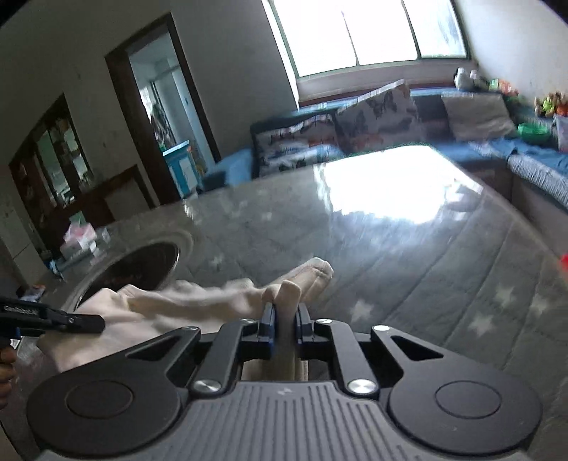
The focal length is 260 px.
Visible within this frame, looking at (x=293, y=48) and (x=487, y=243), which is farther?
(x=293, y=48)

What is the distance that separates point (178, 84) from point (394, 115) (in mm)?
3673

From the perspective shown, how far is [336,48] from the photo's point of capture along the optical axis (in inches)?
83.81

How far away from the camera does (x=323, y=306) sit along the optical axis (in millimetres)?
238

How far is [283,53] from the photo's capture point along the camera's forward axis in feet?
6.289

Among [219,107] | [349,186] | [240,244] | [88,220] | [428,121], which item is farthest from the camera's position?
[88,220]

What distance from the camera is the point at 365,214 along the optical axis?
1.168ft

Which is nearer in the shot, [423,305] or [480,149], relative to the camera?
[423,305]

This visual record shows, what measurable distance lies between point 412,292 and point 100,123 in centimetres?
314.8

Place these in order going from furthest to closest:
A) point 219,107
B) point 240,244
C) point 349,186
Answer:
point 219,107
point 349,186
point 240,244

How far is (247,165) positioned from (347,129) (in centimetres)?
77.3

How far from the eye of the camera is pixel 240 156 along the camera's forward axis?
1.758m

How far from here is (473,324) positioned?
0.165 m

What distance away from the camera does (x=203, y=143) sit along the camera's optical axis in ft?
13.514

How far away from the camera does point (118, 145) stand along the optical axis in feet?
7.340

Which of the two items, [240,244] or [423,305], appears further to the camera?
[240,244]

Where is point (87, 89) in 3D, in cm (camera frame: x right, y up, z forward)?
(-216.0, 173.8, 188.3)

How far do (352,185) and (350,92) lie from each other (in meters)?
2.100

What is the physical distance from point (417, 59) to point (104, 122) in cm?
339.1

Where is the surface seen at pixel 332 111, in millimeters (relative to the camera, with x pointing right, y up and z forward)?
(362, 1024, 1787)

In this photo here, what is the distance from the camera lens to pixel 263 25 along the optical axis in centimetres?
155.8

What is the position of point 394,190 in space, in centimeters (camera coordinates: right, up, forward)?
(17.8, 9.2, 39.4)

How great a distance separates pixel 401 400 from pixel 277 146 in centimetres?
194.3
